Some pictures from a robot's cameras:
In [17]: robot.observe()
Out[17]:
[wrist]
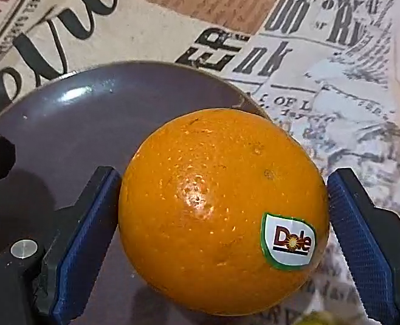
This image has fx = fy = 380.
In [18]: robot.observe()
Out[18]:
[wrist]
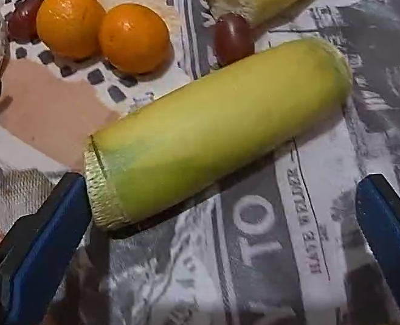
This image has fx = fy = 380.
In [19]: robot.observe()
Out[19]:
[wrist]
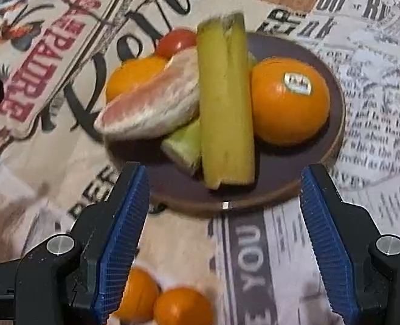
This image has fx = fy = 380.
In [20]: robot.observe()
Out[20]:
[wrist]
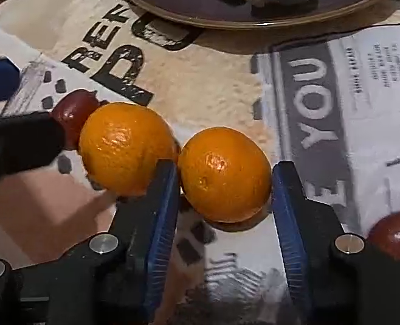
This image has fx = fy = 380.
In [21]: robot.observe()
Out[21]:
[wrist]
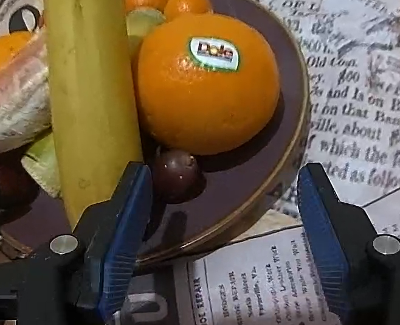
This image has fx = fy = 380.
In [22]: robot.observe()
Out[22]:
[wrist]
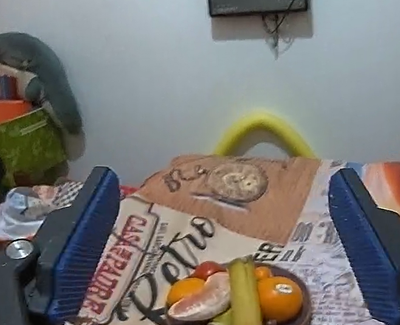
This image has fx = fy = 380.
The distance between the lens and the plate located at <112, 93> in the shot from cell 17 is 237 millimetres.
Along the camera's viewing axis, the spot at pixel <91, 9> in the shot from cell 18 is 160 millimetres out.
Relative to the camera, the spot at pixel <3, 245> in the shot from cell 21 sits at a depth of 172 millimetres.
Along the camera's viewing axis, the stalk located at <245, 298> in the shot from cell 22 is 425 millimetres out.
